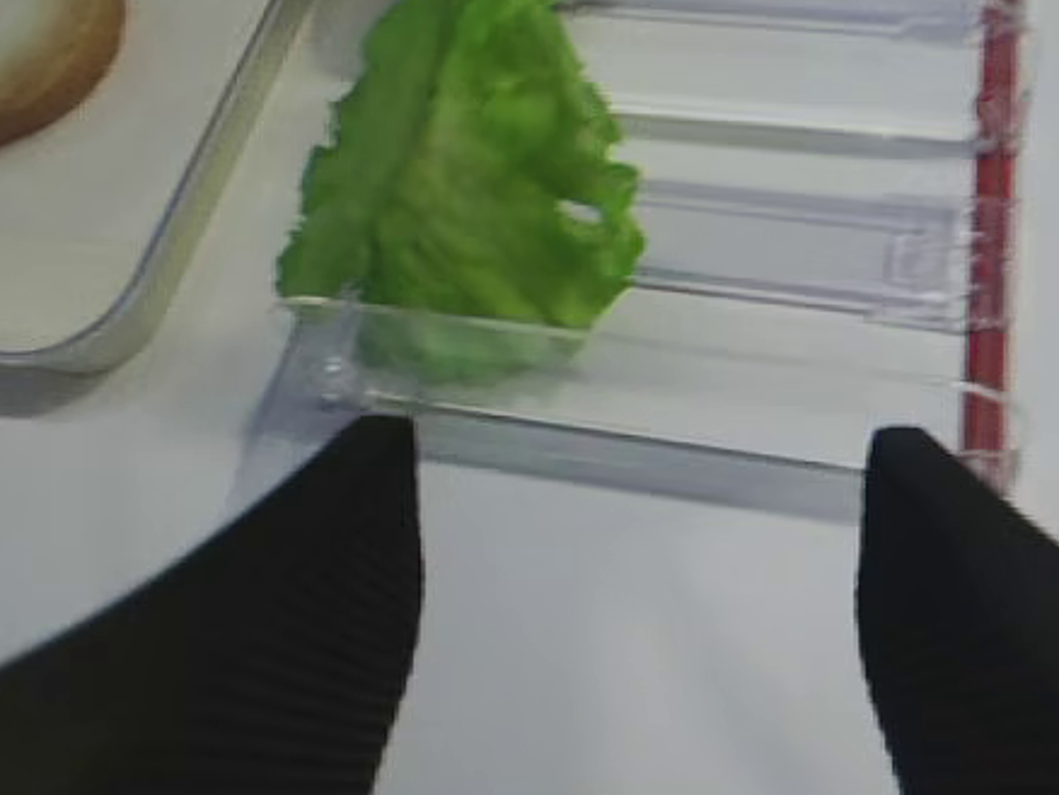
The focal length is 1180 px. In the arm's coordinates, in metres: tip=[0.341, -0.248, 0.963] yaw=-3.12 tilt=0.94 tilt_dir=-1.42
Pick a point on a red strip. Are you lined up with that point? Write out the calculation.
Red strip: at (985, 433)
Spot straight below the gripper: (773, 740)
Offset right in the picture: about 0.055 m
Offset up in the picture: about 0.069 m
Picture right, in the arm's axes = (cos(yaw), sin(yaw)) = (cos(-3.12), sin(-3.12)) = (-1.000, -0.022)
Picture up, in the arm's axes = (-sin(yaw), cos(yaw)) = (0.022, -1.000)
Move = offset right * picture right + offset up * picture up = 0.055 * (-1.000, -0.022) + 0.069 * (0.022, -1.000) = (-0.053, -0.070) m
Target = tip + move = (0.341, -0.248) + (-0.053, -0.070) = (0.288, -0.318) m
Distance to move = sqrt((-0.053)^2 + (-0.070)^2) = 0.088 m
Lined up (within 0.02 m)? 0.088 >= 0.02, so no
